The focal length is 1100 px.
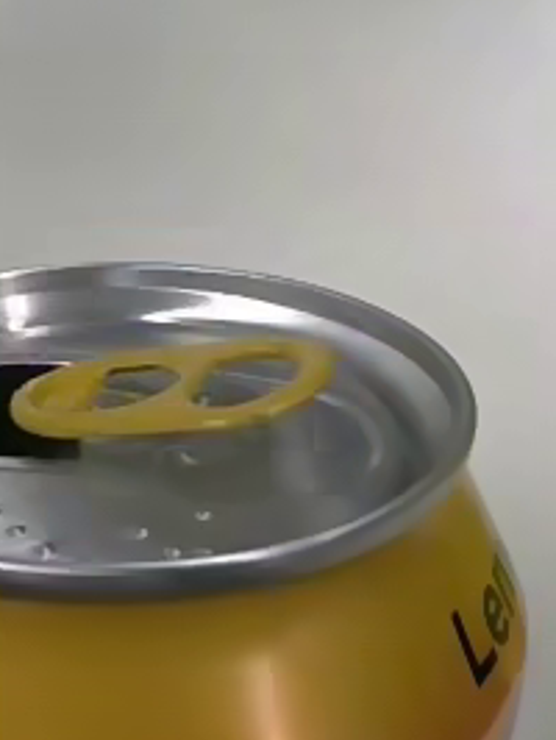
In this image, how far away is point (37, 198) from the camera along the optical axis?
17.58 inches

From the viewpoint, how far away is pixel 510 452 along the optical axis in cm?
37.4

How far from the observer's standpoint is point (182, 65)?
1.548 feet

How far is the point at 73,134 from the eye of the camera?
461 mm

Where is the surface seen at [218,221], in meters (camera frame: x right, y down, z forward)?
(-0.024, -0.058, 0.431)

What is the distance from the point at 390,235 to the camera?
41.9 centimetres

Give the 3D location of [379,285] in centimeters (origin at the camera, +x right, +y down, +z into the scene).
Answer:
(3.6, -3.1, 40.9)

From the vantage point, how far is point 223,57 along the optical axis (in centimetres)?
47.1

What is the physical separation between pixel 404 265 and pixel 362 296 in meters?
0.02

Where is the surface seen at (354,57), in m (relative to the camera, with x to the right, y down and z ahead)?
(0.030, -0.128, 0.460)

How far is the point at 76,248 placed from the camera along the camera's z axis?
1.416ft

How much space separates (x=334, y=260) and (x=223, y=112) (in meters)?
0.09

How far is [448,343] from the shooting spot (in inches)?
15.53

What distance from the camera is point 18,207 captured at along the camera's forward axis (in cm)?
44.5
